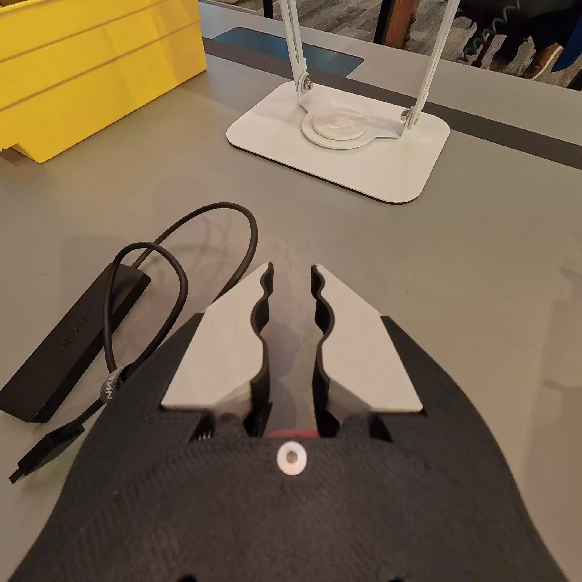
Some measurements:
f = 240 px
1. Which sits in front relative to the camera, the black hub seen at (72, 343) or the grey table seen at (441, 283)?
the black hub
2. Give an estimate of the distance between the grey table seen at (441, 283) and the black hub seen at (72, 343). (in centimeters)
about 26.5 cm
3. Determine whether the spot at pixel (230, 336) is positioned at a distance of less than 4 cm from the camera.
no
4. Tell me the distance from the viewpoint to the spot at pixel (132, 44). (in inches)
about 10.7 in
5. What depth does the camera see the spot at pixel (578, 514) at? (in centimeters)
about 12.5 cm
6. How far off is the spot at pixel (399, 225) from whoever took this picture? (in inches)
about 8.6 in
